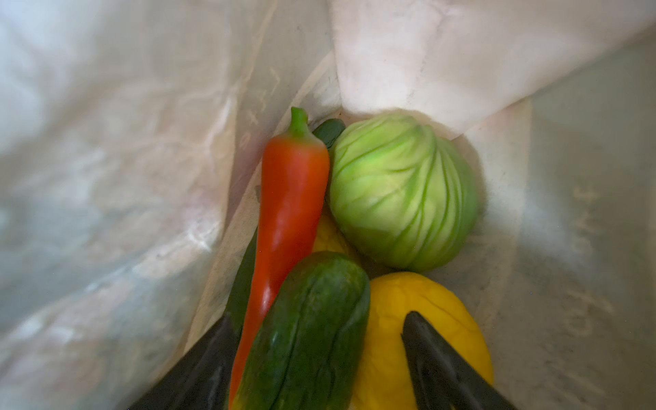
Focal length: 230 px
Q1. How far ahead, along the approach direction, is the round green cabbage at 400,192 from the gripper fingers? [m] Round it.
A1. 0.04 meters ahead.

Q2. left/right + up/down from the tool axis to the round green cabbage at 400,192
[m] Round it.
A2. 0.04 meters right and 0.04 meters up to line up with the round green cabbage at 400,192.

